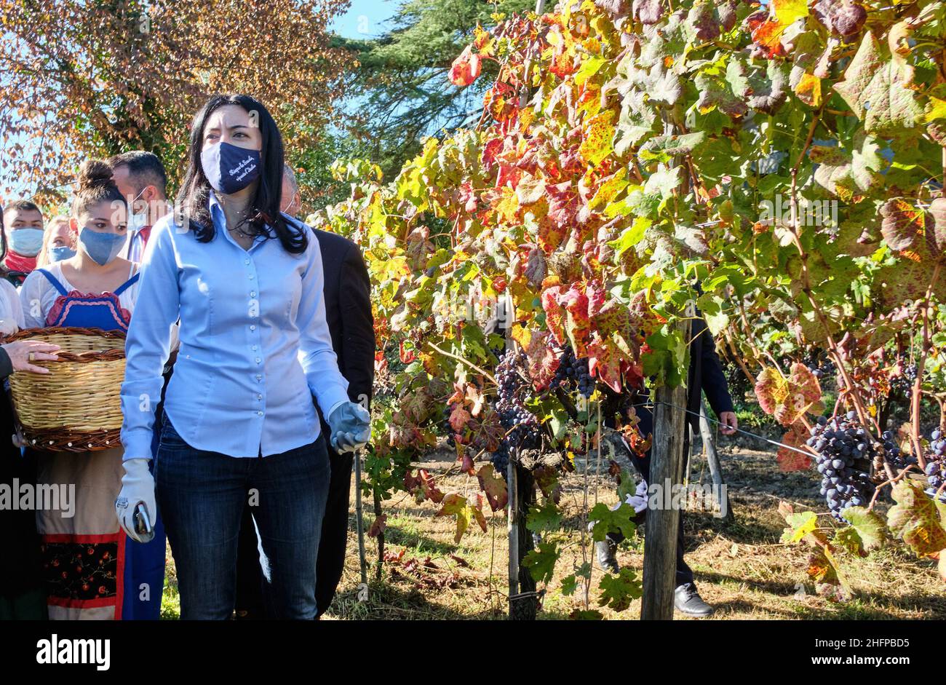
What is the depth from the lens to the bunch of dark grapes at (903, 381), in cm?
506.6
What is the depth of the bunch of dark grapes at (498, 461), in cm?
294.5
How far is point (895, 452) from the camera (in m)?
2.594
